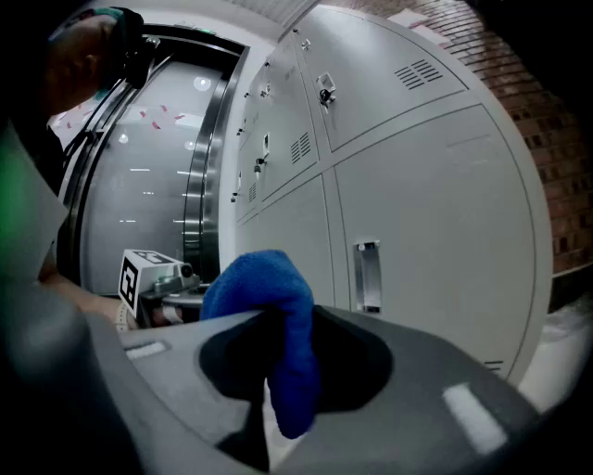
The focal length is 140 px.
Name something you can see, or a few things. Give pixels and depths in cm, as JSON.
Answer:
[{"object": "blue cloth", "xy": [261, 283], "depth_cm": 8.7}]

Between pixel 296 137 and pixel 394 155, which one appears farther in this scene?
pixel 296 137

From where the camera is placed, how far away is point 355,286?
0.669 feet

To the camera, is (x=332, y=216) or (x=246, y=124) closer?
(x=332, y=216)

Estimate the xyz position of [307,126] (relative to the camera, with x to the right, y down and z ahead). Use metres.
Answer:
(0.023, -0.271, 0.295)

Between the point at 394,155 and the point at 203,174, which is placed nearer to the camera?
the point at 394,155

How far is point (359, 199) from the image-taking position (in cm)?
20.2

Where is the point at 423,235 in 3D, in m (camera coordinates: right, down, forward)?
(0.151, -0.001, 0.134)

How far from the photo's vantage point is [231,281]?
0.084m

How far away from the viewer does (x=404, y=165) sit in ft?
0.486

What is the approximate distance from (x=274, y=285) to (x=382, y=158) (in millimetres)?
218

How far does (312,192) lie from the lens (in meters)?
0.279

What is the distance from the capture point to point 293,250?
1.059ft

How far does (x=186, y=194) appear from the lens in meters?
0.681

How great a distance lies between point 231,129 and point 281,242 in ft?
3.206

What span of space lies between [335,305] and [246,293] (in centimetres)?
19.7

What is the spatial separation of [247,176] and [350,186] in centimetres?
52.3

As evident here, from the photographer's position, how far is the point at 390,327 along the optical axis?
2.10 inches
